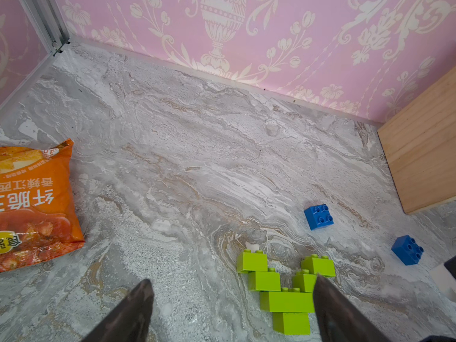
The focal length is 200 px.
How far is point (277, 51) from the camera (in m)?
0.41
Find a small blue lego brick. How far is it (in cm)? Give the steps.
Location: (406, 247)
Edge pixels: (399, 258), (416, 242)
Size in pixels = √((416 - 399)² + (258 - 242)²) = 23 px
Physical size ≈ 3.8 cm
Depth = focal length · physical size / size in pixels = 200 · 3.8 / 23 = 33.0 cm
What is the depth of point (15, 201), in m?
0.21
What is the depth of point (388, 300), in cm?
30.0
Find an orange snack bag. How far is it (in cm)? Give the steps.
Location: (15, 226)
Edge pixels: (11, 147), (18, 267)
Size in pixels = √((18 - 11)² + (267 - 147)²) = 120 px
Physical size ≈ 12.4 cm
Depth = focal length · physical size / size in pixels = 200 · 12.4 / 120 = 20.7 cm
